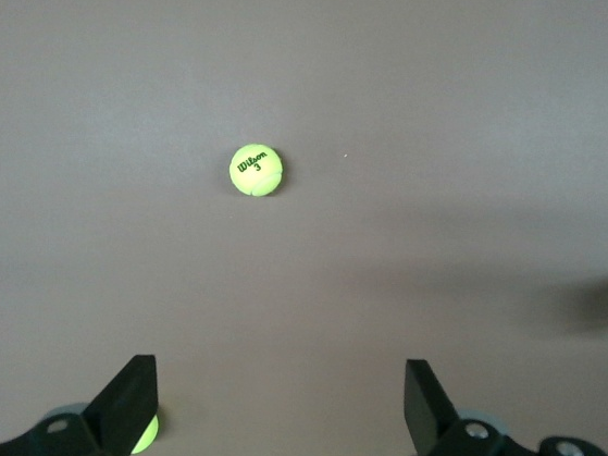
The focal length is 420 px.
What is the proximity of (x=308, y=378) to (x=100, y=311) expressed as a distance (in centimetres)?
32.8

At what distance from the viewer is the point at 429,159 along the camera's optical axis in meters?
0.584

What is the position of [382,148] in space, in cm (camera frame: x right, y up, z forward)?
(10.9, 11.0, 58.4)

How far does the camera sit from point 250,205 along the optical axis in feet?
1.977

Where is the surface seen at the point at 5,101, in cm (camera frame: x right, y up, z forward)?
(-42.2, 17.9, 59.4)

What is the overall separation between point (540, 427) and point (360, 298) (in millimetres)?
340

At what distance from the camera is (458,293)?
0.609m

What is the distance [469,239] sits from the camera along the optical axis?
1.961ft

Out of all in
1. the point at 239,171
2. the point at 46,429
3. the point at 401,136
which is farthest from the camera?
the point at 401,136

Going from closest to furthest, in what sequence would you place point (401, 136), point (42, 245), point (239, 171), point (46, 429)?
point (46, 429) → point (239, 171) → point (401, 136) → point (42, 245)

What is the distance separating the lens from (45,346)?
0.645 metres

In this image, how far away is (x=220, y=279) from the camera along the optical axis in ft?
2.033

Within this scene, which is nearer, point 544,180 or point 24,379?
point 544,180

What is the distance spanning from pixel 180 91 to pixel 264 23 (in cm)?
14.9

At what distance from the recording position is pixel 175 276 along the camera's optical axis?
24.47 inches

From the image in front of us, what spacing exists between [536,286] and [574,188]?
14.8 cm

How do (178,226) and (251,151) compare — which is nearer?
(251,151)

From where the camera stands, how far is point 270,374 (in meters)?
0.637

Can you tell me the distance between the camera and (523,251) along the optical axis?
59.7cm

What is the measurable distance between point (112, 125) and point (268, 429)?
19.93 inches

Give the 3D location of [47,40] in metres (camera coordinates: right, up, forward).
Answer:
(-0.356, 0.260, 0.581)

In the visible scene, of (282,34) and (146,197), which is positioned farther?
(146,197)

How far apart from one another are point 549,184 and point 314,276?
35.5 centimetres
